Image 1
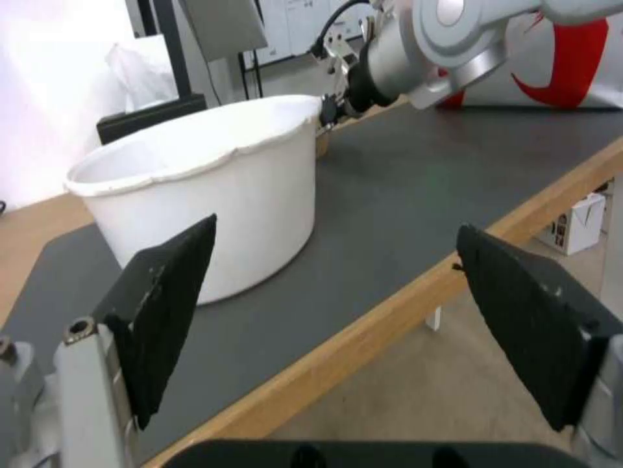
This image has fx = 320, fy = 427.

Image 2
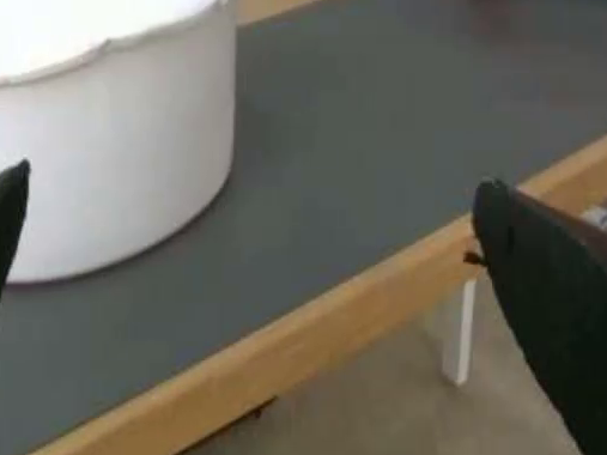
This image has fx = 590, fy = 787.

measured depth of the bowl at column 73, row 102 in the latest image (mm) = 243
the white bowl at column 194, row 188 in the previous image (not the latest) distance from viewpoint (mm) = 208
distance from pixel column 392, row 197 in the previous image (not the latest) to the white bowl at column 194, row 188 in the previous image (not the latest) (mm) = 218
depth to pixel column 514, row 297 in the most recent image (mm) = 118
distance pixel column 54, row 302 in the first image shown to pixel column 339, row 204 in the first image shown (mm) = 293
